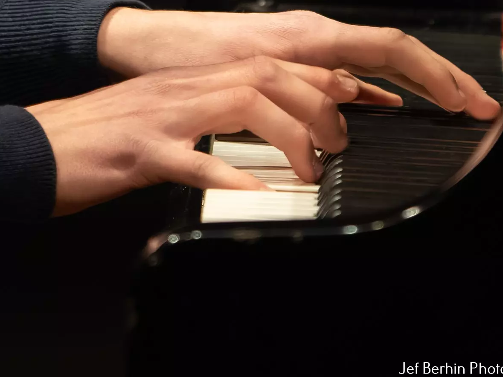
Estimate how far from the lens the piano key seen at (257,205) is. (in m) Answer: 0.600
